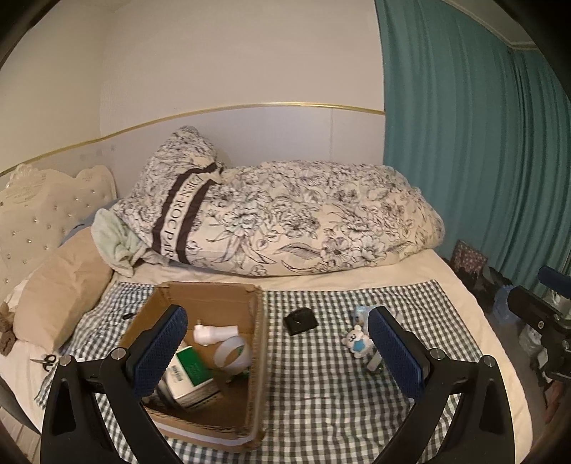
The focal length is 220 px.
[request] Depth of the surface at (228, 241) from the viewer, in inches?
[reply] 24.3
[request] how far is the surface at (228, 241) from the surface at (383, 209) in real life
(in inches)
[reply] 21.1
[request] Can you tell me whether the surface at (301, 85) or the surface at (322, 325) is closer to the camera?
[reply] surface at (322, 325)
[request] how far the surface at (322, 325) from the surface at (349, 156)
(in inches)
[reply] 41.5
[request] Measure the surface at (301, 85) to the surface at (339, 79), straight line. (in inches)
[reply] 9.1
